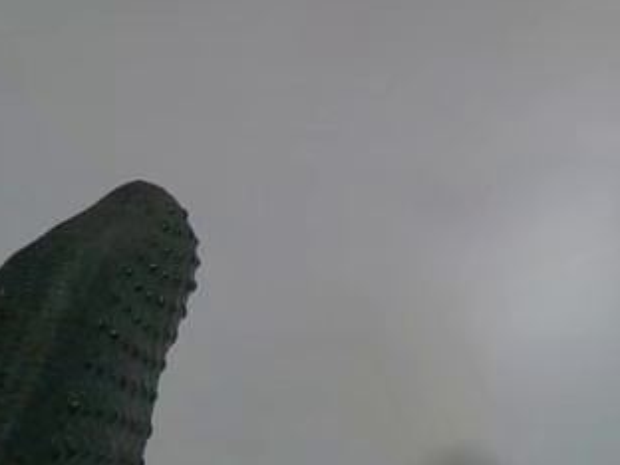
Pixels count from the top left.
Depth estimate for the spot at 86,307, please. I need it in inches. The spot at 86,307 sits about 2.9in away.
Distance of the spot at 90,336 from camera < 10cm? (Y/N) Y.
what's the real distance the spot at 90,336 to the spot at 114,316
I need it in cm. Best guess: 0.5cm.
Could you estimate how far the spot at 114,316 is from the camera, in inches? Approximately 3.1in.
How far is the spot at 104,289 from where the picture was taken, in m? Maybe 0.078m.
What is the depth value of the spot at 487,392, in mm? It's 175mm away.
